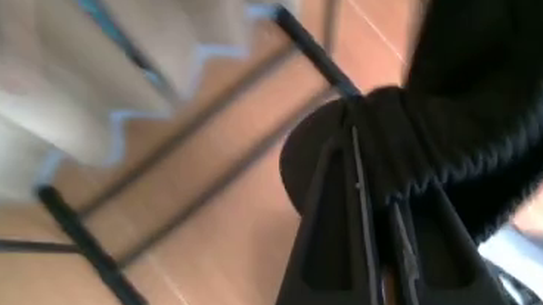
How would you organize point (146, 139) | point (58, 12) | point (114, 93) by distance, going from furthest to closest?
point (146, 139), point (114, 93), point (58, 12)

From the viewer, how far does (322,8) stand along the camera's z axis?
1368mm

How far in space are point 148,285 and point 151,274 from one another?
26 mm

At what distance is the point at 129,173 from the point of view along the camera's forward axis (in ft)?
4.272

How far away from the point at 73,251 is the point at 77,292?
0.529ft

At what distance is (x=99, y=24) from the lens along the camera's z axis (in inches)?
35.19

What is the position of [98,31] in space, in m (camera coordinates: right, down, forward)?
(-0.298, -0.210, 0.891)

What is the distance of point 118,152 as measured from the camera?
1.320m

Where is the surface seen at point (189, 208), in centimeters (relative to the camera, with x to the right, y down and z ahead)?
(-20.5, 14.4, 127.0)

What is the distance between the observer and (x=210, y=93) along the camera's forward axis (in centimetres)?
133.9

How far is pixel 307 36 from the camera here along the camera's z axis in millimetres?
1319

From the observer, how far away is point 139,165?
130.5 cm

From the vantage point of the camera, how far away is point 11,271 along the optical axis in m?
1.279

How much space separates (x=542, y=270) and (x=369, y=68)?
67.9 centimetres

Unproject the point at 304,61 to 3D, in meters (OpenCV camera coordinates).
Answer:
(0.094, -0.251, 1.335)

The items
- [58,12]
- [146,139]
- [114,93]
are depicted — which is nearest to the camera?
[58,12]

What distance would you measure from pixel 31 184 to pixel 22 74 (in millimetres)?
452

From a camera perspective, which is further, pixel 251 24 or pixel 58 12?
pixel 251 24

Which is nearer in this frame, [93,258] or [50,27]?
[50,27]

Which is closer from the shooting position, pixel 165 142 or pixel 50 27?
pixel 50 27

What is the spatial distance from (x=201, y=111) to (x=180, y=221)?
0.974 feet

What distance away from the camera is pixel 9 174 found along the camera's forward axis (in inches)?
46.25

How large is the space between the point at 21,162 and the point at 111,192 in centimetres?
21.2
